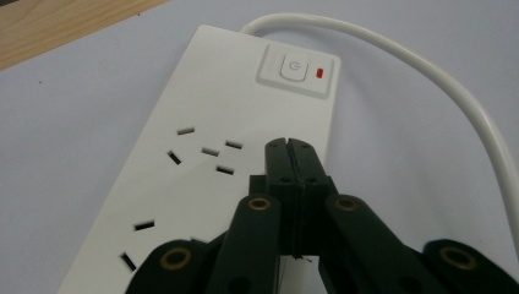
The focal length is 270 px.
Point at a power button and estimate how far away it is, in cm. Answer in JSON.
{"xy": [294, 67], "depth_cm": 13.9}
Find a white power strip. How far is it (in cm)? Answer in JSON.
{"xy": [251, 88], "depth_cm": 13.4}
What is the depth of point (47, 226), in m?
0.125
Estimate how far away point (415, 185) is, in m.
0.143
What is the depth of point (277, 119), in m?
0.127
